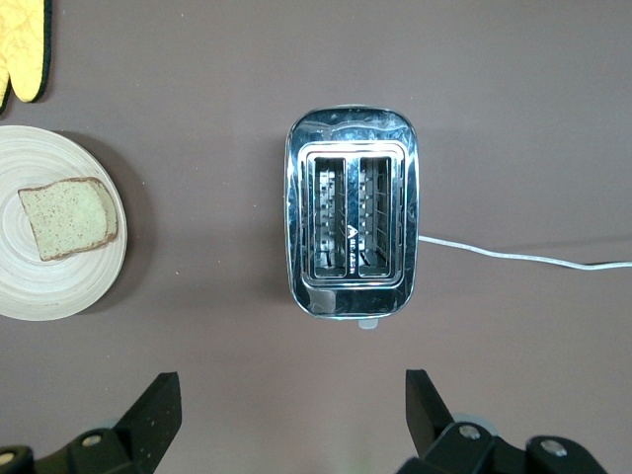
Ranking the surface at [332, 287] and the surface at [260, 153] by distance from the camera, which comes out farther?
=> The surface at [260, 153] sits farther back.
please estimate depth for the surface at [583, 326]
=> 65 cm from the camera.
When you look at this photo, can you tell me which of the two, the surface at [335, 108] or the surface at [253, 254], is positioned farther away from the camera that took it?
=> The surface at [253, 254] is further.
